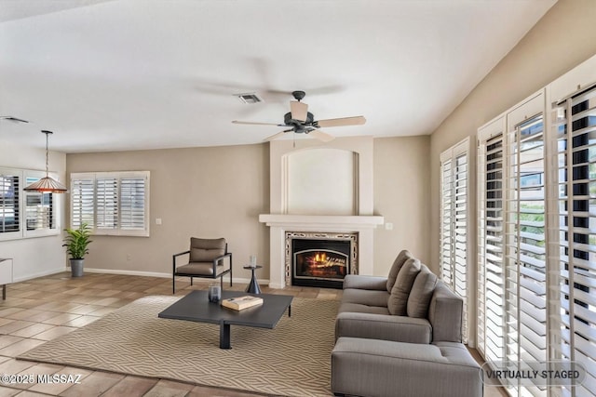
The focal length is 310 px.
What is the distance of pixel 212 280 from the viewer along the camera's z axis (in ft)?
20.2

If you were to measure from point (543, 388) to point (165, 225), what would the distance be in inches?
246

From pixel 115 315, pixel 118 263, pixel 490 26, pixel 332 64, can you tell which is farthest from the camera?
pixel 118 263

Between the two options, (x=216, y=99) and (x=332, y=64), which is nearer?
(x=332, y=64)

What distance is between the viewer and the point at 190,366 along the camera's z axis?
283 cm

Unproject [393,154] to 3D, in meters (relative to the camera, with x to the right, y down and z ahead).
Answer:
(1.68, -0.77, 5.50)

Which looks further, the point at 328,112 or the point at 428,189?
the point at 428,189

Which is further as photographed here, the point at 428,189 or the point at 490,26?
the point at 428,189

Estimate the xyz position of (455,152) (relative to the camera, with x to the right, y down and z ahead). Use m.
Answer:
(1.85, -0.54, 3.66)

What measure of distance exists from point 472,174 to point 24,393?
14.3ft

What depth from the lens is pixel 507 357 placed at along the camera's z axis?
232 centimetres

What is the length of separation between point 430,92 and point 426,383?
2.68m

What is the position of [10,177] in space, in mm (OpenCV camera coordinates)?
(-5362, -400, 5824)

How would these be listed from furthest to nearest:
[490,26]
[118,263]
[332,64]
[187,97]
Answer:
[118,263] → [187,97] → [332,64] → [490,26]

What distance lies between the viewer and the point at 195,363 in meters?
2.90

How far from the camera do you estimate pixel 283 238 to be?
223 inches

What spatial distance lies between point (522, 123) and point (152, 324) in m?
4.23

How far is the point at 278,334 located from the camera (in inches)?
142

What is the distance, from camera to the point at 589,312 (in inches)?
57.7

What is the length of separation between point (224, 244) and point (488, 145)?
4.38m

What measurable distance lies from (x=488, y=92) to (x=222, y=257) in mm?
4351

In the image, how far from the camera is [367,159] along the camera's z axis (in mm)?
5434

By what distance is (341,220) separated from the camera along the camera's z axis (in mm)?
5312
